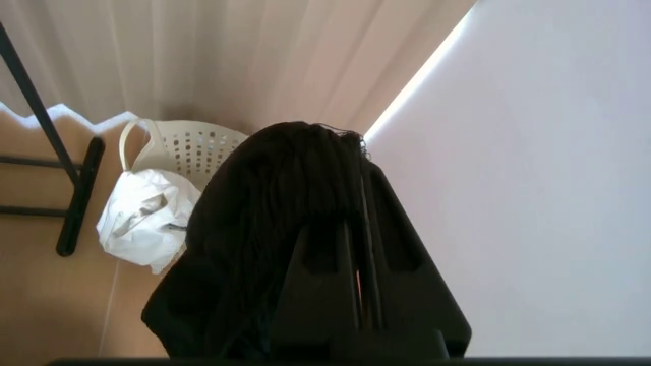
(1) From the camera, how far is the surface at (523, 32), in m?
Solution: About 0.73 m.
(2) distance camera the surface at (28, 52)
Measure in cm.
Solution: About 93 cm.
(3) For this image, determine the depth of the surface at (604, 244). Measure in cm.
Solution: About 55 cm.
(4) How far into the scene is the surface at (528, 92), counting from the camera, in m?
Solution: About 0.71 m.
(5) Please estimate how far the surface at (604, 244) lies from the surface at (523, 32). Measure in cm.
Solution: About 48 cm.
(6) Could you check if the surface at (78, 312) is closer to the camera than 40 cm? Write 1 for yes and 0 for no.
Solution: 0
